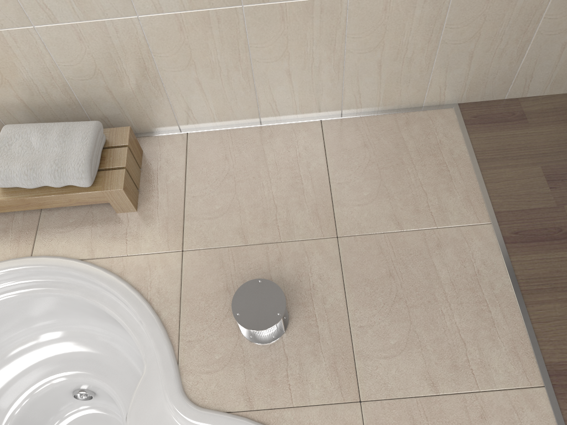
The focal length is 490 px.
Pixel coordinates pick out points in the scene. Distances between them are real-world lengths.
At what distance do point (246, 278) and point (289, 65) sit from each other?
0.71 meters

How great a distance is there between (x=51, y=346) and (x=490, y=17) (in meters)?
1.89

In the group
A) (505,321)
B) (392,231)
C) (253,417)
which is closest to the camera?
(253,417)

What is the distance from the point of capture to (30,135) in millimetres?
1571

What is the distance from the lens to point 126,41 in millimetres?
1483

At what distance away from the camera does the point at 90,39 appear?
147 centimetres

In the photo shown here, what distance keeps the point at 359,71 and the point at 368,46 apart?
0.11 meters

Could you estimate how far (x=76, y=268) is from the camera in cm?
155

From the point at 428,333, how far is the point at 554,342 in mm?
341

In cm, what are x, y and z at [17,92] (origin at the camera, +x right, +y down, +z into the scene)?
(-88, -40, 163)

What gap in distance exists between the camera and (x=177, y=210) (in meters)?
1.66

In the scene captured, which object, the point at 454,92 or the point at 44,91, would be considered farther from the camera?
the point at 454,92

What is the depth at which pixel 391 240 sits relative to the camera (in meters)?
1.55

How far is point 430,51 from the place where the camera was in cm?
160

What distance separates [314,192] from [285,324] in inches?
18.3

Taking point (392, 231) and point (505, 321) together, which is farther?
point (392, 231)

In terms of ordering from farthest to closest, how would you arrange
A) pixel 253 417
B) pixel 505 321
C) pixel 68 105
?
pixel 68 105, pixel 505 321, pixel 253 417

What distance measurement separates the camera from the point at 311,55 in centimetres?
158

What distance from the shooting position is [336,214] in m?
1.61

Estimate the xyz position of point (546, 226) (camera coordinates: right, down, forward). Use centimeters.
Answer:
(83, 4, 154)

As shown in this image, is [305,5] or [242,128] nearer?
[305,5]

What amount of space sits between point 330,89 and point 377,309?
77cm

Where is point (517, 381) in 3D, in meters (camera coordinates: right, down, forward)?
(0.63, 0.45, 1.32)
